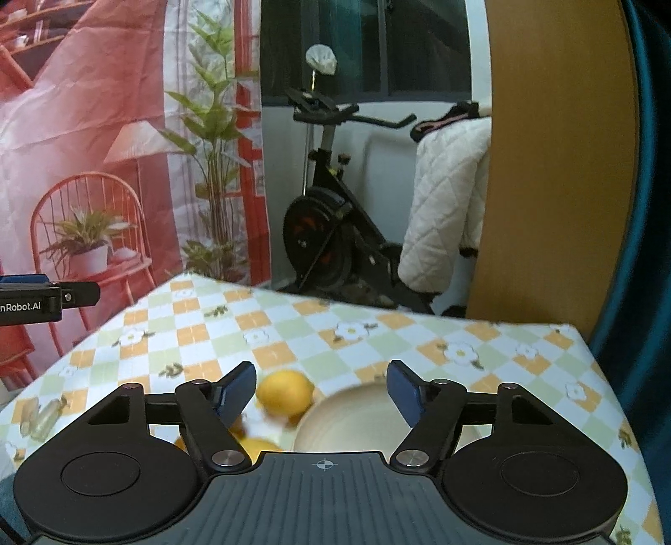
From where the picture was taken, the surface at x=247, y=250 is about 1.217 metres away.
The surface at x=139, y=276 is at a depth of 0.947 metres.
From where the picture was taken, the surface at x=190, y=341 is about 0.483 metres away.
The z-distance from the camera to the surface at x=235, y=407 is 0.104 metres.
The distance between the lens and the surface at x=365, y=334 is 0.497 metres.
